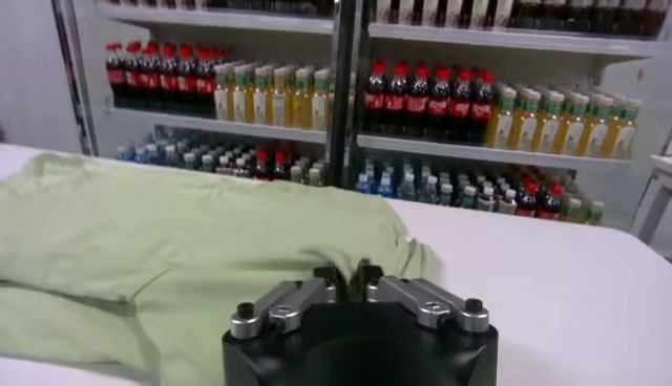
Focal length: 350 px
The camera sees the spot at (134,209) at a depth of 1.4 feet.
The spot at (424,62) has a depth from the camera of 4.5 feet.
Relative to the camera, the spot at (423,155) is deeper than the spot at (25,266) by 3.7 feet.
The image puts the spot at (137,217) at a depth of 1.3 feet.
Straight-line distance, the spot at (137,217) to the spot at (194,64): 3.4 feet.
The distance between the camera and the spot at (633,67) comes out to 3.9 feet.
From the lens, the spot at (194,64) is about 4.1 feet away.
